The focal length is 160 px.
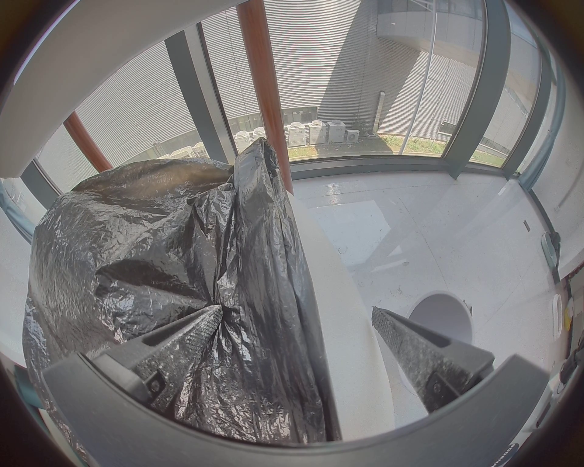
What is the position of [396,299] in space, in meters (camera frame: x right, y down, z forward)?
(0.366, 0.228, 0.465)

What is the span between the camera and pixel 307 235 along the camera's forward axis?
129 mm

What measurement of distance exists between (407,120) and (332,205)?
641mm

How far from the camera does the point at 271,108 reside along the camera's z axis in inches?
5.84

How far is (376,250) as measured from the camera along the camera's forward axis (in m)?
0.559

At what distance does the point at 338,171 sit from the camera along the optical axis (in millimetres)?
738

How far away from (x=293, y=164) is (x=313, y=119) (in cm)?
23.6

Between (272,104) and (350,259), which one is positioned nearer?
(272,104)

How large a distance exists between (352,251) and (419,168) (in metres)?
0.747

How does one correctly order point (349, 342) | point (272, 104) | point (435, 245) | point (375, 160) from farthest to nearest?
point (375, 160) → point (435, 245) → point (272, 104) → point (349, 342)

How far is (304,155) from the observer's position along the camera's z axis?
730 millimetres

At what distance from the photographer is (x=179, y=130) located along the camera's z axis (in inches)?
18.21

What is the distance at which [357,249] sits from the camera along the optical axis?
570 millimetres

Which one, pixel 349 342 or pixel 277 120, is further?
pixel 277 120

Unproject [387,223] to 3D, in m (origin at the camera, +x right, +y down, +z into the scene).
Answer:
(0.412, -0.043, 0.613)

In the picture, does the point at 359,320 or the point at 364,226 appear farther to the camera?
the point at 364,226

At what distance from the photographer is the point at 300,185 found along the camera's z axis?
75.0 centimetres

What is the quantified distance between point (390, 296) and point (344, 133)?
0.723 m

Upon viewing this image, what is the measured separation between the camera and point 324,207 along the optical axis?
2.211 feet

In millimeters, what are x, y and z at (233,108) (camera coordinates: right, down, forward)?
(-221, -477, 481)

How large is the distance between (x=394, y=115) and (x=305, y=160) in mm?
518

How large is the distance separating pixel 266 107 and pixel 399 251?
2.112ft

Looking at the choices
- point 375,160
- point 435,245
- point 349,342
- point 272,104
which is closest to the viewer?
point 349,342
